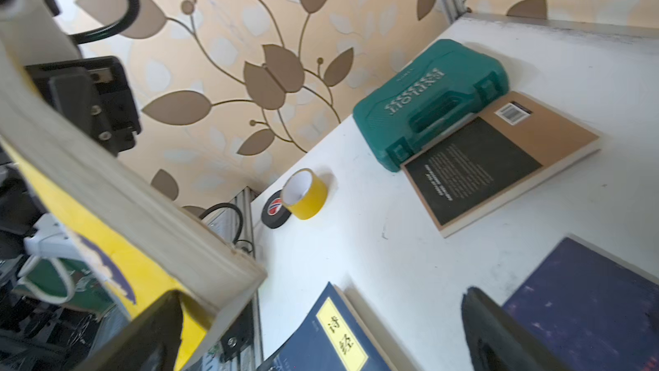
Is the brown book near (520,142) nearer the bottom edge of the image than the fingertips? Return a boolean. False
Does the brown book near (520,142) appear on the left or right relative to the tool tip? right
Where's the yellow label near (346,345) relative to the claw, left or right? right
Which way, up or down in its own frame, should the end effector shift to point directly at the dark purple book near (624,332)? down
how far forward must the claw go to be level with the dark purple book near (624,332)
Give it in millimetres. 76
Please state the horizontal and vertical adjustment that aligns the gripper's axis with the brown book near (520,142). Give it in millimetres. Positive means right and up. 273, -73
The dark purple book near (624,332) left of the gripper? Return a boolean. False
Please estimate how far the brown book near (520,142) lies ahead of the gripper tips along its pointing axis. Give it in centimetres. 27.9
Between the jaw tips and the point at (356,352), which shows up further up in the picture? The jaw tips
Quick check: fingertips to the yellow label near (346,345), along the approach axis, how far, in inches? 5.6
